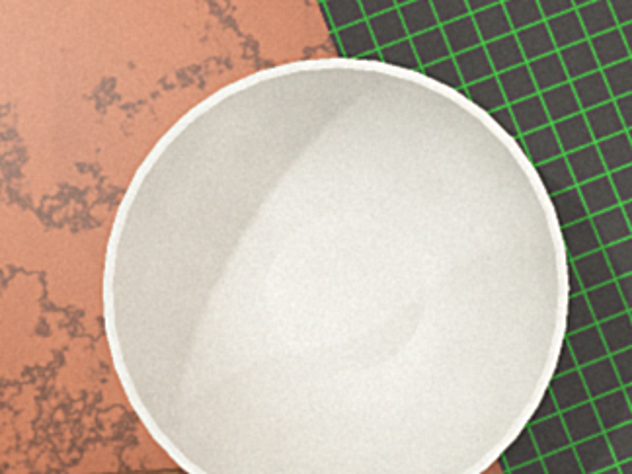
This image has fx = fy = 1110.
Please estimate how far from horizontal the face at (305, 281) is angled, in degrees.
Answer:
0 deg
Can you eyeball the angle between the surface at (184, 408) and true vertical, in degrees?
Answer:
22 deg
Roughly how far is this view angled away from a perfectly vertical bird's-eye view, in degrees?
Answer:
7 deg
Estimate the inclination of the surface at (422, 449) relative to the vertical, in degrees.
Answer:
30 deg
